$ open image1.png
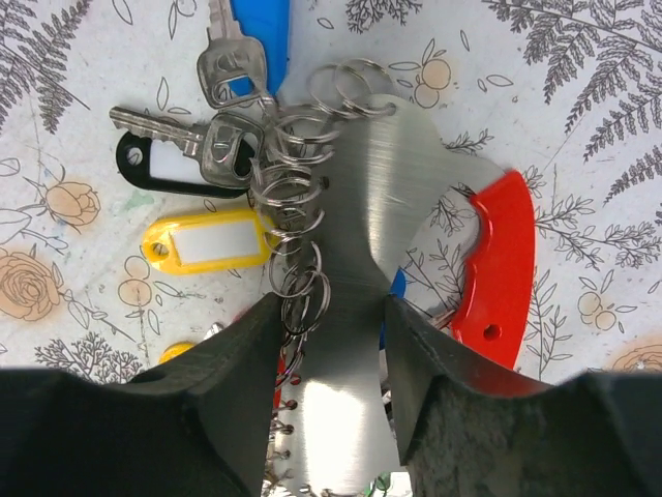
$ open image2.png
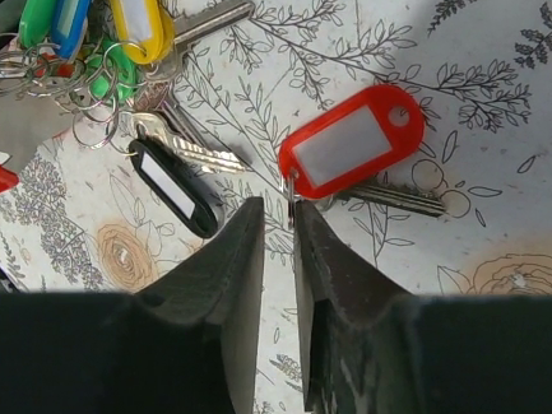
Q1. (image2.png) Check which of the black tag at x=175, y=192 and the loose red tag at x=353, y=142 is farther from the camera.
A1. the black tag

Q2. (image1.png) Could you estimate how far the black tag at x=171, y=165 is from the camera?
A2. ~5.6 in

